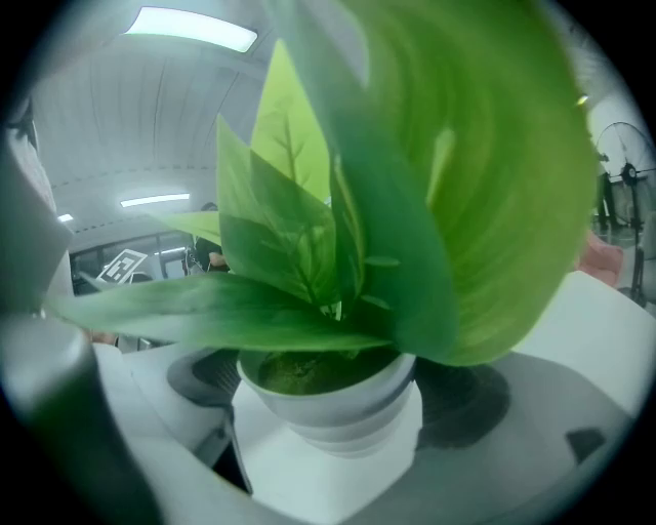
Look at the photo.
Operator: How far from the camera would you say the spot at [200, 184] is (metres)?
Robot: ~2.26m.
Operator: Give me the range from the camera to the spot at [196, 190]. Report lengths in metres.
Robot: ~2.36m.
Operator: how far is the spot at [200, 184] from the spot at [199, 186] in real life
Report lengths in metres.
Robot: ~0.08m.
Operator: Find the depth of the spot at [199, 186]. Report lengths in metres.
Robot: ~2.30m.
